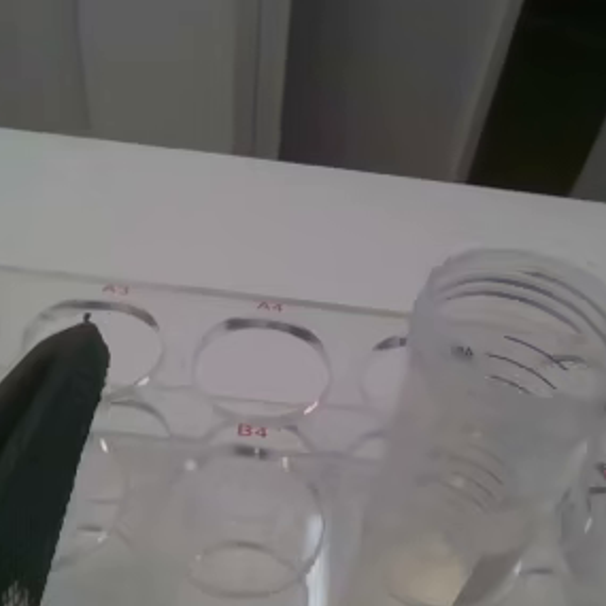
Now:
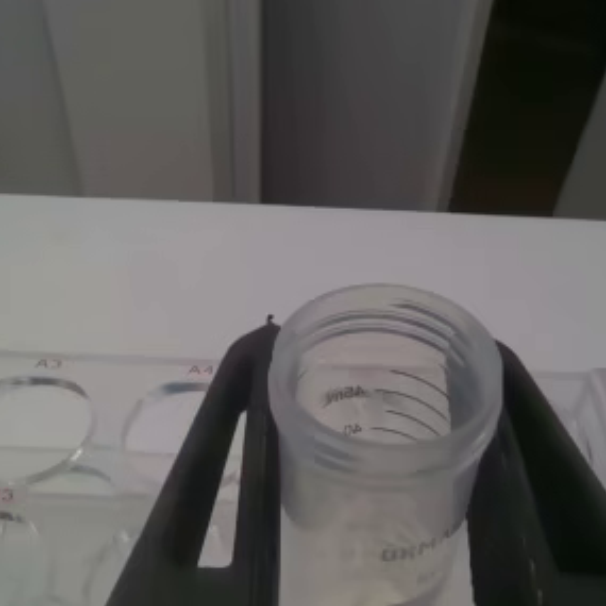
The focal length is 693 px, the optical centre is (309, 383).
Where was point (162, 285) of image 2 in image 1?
[220, 226]
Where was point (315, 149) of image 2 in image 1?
[339, 115]
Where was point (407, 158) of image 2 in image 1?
[431, 132]
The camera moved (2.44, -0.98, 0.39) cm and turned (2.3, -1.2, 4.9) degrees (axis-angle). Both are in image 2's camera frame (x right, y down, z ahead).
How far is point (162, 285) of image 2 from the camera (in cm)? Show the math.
Match in image 1: (220, 226)
Lens distortion: small
Without the rotation = (220, 226) rotated by (-2.3, 1.2, -4.9) degrees = (224, 263)
Parallax in x = 224 − 162 = 62 px
Pixels from centre = 224 − 309 = -85 px
Depth = (focal length × move right − pixels from centre × move ahead) / parallax = (693 × 2.44 − (-85) × 0.39) / 62 = (1690.92 − (-33.15)) / 62 = 1724.07 / 62 = 27.8 cm
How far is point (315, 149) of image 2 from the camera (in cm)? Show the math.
Match in image 1: (339, 115)
Lens distortion: small
Without the rotation = (339, 115) rotated by (-2.3, 1.2, -4.9) degrees = (331, 144)
Parallax in x = 331 − 315 = 16 px
Pixels from centre = 331 − 309 = 22 px
Depth = (focal length × move right − pixels from centre × move ahead) / parallax = (693 × 2.44 − 22 × 0.39) / 16 = (1690.92 − 8.58) / 16 = 1682.34 / 16 = 105.1 cm
